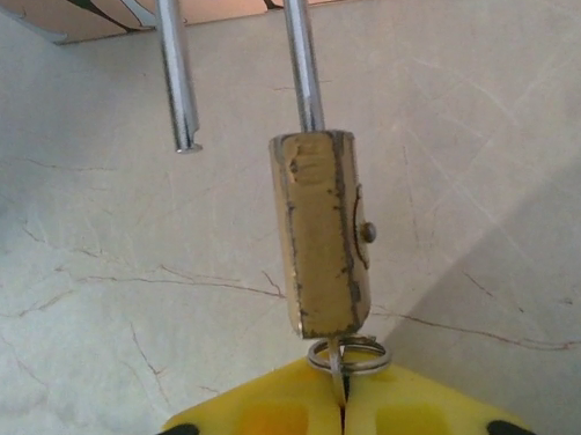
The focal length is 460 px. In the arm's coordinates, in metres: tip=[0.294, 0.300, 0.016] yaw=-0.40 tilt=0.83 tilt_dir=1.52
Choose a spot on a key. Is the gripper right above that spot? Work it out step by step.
Key: at (340, 374)
Spot straight below the gripper: (349, 374)
Gap right in the image ≈ 0.007 m
Gap up in the image ≈ 0.002 m
Image right, in the arm's axes = (cos(yaw), sin(yaw)) = (cos(-0.40), sin(-0.40)) = (0.921, -0.389)
Image up, in the arm's axes = (-sin(yaw), cos(yaw)) = (0.389, 0.921)
Move = gap right × image right + gap up × image up = 0.007 × (0.921, -0.389) + 0.002 × (0.389, 0.921) = (0.007, -0.001) m
Goal = tip + move = (0.294, 0.300) + (0.007, -0.001) = (0.301, 0.299) m
Length of the move = √(0.007² + (-0.001)²) = 0.007 m
Lined up (within 0.02 m)? 0.007 < 0.02, so yes
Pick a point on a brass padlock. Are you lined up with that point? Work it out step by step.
Brass padlock: at (323, 231)
Spot straight below the gripper: (349, 374)
Gap right in the image ≈ 0.012 m, ignoring height (the point only appears left of the landing spot because of the viewpoint)
Gap up in the image ≈ 0.020 m
Image right, in the arm's axes = (cos(yaw), sin(yaw)) = (cos(-0.40), sin(-0.40)) = (0.921, -0.389)
Image up, in the arm's axes = (-sin(yaw), cos(yaw)) = (0.389, 0.921)
Move = gap right × image right + gap up × image up = 0.012 × (0.921, -0.389) + 0.020 × (0.389, 0.921) = (0.019, 0.014) m
Goal = tip + move = (0.294, 0.300) + (0.019, 0.014) = (0.313, 0.314) m
Length of the move = √(0.019² + 0.014²) = 0.024 m
Lined up (within 0.02 m)? 0.024 ≥ 0.02, so no
